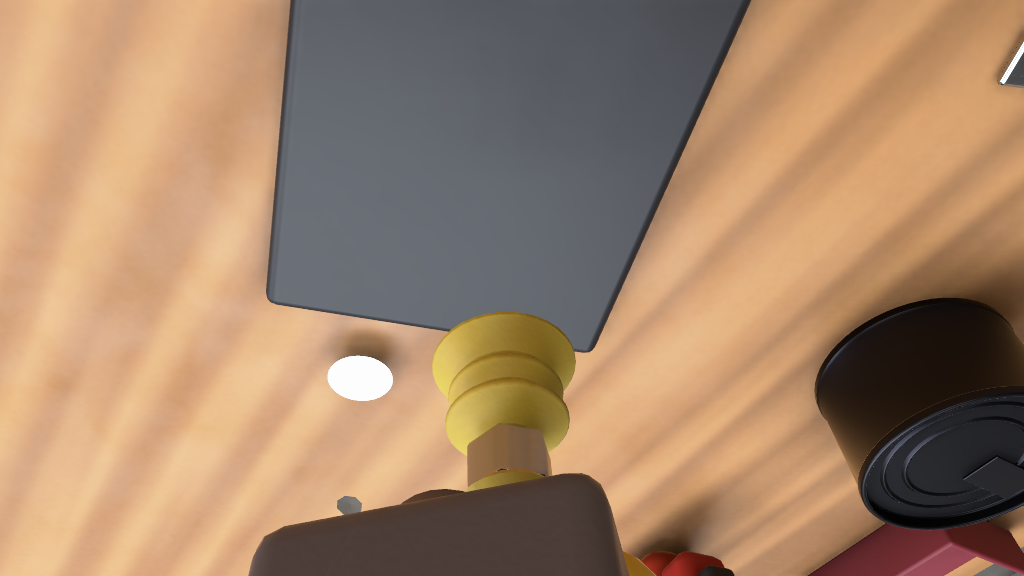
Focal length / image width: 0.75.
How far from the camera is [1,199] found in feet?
0.731

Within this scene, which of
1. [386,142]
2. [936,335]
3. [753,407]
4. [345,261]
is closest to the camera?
[386,142]

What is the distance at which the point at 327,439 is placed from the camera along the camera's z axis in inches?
11.68

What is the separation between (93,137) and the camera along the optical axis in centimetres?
21.2

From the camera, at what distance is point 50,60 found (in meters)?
0.198

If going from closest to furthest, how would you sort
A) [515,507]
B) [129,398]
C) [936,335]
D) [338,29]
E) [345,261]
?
1. [515,507]
2. [338,29]
3. [345,261]
4. [936,335]
5. [129,398]

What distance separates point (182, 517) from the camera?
32.3 cm

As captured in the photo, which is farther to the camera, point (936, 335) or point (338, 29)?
point (936, 335)

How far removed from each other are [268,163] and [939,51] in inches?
7.36

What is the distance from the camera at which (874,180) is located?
234mm

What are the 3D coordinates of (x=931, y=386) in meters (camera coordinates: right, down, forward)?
(0.131, 0.031, 0.243)

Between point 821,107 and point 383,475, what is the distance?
21.0 centimetres

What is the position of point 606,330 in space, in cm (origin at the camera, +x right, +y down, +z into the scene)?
(3.3, 1.5, 26.8)

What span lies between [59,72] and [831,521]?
342mm

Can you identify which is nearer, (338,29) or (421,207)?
(338,29)

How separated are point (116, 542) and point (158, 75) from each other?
0.223 m

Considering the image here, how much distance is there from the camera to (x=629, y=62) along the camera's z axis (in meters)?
0.198

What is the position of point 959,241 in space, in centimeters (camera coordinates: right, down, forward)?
(14.5, -1.5, 25.1)

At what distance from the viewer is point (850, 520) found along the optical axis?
1.149 ft

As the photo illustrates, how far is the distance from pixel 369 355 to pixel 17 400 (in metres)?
0.127

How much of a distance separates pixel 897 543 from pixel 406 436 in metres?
0.223

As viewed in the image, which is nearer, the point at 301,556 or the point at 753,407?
the point at 301,556

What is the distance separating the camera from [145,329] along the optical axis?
25.7 centimetres
